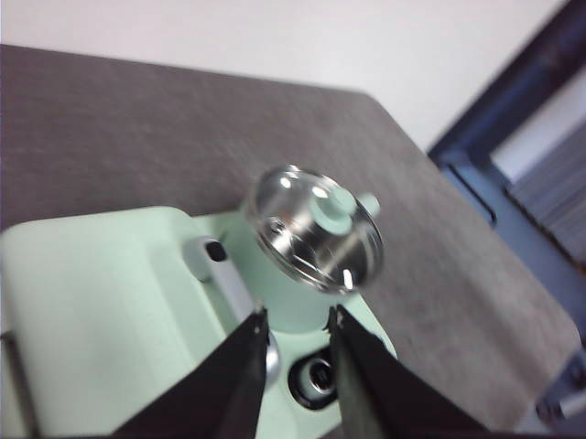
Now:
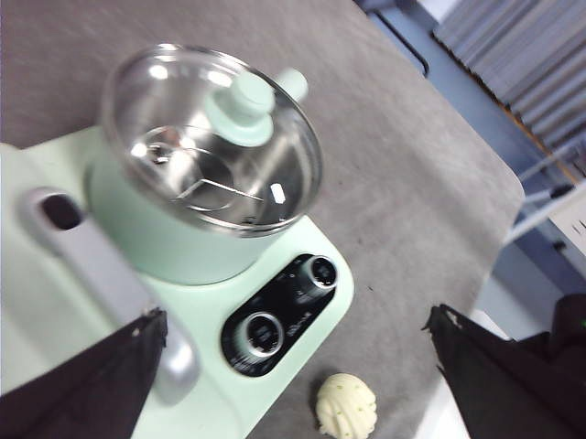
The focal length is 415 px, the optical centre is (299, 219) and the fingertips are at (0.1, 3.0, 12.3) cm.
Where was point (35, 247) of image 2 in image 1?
[191, 273]
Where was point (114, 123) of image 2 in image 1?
[254, 207]
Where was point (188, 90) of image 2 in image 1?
[298, 197]
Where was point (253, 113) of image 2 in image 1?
[341, 212]
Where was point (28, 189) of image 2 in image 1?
[194, 237]
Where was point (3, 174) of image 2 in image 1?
[179, 227]
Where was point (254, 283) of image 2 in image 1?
[318, 343]
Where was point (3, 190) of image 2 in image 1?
[177, 235]
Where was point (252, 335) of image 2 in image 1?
[313, 373]
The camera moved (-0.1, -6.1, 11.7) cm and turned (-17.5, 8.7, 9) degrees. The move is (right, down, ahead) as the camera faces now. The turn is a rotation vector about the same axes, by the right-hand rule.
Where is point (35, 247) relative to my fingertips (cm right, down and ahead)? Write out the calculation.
Same point in image 1: (191, 273)
Lens distortion: small
Without the rotation = (191, 273) rotated by (17.5, -8.7, -9) degrees = (120, 167)
Shift in x = 120 - 35 = 85 px
Pixels from centre = 120 - 299 = -179 px
Depth = (focal length * move right - pixels from centre * move ahead) / shift = (415 * (-0.1) - (-179) * 11.7) / 85 = (-41.5 - (-2094.3)) / 85 = 2052.8 / 85 = 24.2 cm
Right of the camera = (x - centre x) * depth / focal length = (35 - 299) * 24.2 / 415 = -15.4 cm
Down from the camera = (y - centre y) * depth / focal length = (247 - 219) * 24.2 / 415 = 1.6 cm
From the fingertips = (right, down, depth) - fingertips = (-15.4, 1.6, 24.2) - (0.1, 3.0, 12.3) = (-15.5, -1.4, 11.9) cm
Would closing now pinch that exact spot? no
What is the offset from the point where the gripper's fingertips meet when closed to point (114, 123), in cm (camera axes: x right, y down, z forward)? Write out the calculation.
Same point in image 1: (254, 207)
Lens distortion: small
Without the rotation = (254, 207) rotated by (17.5, -8.7, -9) degrees = (172, 86)
Shift in x = 172 - 114 = 58 px
Pixels from centre = 172 - 299 = -127 px
Depth = (focal length * move right - pixels from centre * move ahead) / shift = (415 * (-0.1) - (-127) * 11.7) / 58 = (-41.5 - (-1485.9)) / 58 = 1444.4 / 58 = 24.9 cm
Right of the camera = (x - centre x) * depth / focal length = (114 - 299) * 24.9 / 415 = -11.1 cm
Down from the camera = (y - centre y) * depth / focal length = (123 - 219) * 24.9 / 415 = -5.8 cm
From the fingertips = (right, down, depth) - fingertips = (-11.1, -5.8, 24.9) - (0.1, 3.0, 12.3) = (-11.2, -8.8, 12.6) cm
Would closing now pinch that exact spot? no
